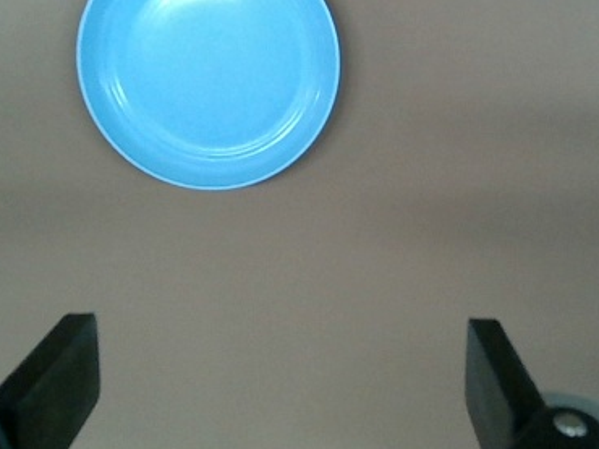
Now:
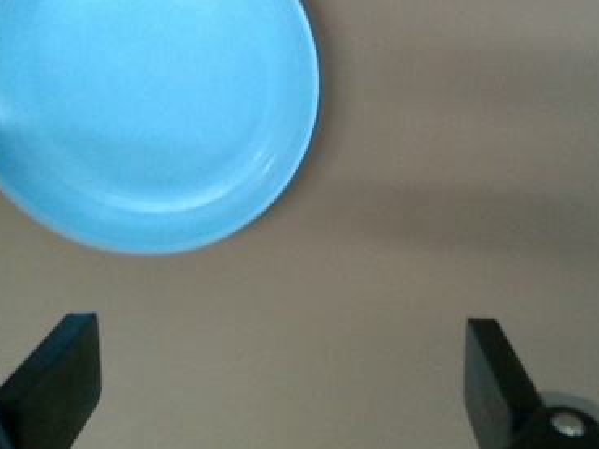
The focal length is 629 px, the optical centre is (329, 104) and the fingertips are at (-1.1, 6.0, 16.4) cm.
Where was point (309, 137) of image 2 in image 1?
[332, 101]
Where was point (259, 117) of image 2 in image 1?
[296, 88]
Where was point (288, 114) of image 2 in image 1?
[318, 84]
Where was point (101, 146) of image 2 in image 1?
[180, 115]
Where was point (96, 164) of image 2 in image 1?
[176, 128]
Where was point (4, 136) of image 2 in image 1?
[113, 110]
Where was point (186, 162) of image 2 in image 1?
[240, 125]
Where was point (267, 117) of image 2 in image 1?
[302, 88]
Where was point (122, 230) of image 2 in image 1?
[191, 175]
